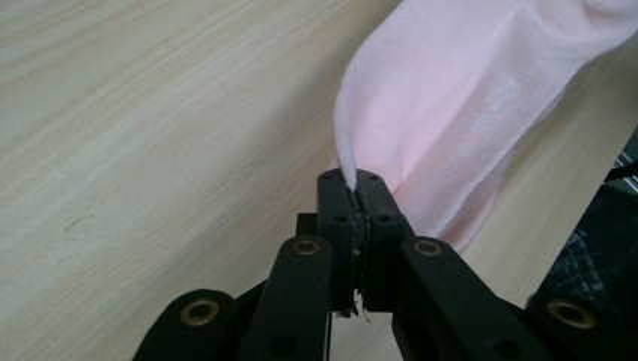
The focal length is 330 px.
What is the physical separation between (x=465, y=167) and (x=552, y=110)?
0.106 meters

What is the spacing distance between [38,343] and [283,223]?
10.5 centimetres

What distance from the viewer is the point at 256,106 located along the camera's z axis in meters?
0.169

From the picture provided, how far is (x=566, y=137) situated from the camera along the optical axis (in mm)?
208

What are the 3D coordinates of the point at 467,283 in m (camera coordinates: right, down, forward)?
(0.028, 0.019, 0.061)

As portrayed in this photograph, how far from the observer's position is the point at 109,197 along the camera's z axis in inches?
5.64

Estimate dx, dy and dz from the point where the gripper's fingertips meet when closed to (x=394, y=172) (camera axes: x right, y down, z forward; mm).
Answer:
(25, -11, 34)

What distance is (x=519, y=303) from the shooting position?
0.169 meters

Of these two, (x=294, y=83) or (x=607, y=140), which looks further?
(x=607, y=140)

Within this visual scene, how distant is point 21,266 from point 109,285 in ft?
0.110

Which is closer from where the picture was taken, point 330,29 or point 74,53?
point 74,53

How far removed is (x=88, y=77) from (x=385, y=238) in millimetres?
162

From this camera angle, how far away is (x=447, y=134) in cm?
16.0

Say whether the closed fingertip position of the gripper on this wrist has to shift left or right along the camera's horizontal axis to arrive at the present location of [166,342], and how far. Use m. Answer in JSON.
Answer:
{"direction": "left", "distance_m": 0.034}

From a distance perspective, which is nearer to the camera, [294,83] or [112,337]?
[112,337]

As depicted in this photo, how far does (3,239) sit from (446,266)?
6.56 inches

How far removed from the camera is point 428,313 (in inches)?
2.37

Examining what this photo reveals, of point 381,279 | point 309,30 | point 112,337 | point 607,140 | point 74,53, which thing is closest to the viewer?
point 381,279

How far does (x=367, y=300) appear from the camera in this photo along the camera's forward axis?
0.081m

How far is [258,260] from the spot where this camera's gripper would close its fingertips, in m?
0.059

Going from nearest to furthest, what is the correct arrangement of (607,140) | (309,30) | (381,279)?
1. (381,279)
2. (309,30)
3. (607,140)

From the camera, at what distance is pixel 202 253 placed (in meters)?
0.145

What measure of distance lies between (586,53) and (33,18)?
0.951 ft

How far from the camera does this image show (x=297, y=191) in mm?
161

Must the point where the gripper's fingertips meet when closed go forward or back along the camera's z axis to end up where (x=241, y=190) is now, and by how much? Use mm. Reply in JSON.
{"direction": "forward", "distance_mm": 42}

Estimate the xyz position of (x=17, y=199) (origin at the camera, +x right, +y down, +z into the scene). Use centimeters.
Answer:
(-12.6, 0.8, 13.6)

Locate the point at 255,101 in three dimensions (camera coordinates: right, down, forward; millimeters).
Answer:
(-33, -41, 170)
